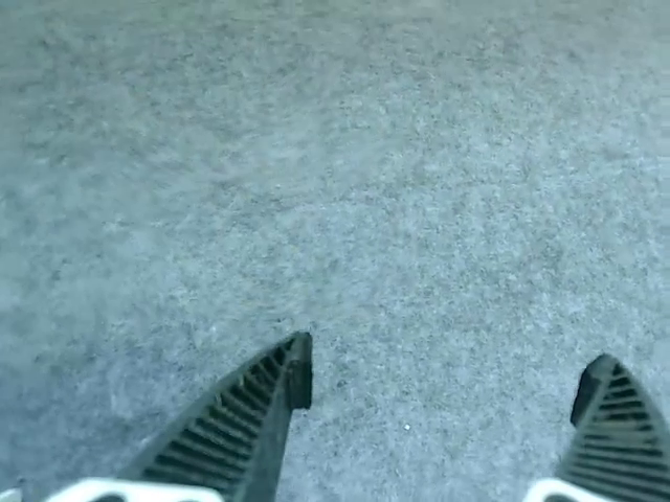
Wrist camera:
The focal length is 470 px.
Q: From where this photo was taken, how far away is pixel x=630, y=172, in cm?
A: 28.6 centimeters
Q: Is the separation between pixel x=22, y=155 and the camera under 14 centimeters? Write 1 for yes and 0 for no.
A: 0
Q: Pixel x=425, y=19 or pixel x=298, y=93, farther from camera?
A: pixel x=425, y=19
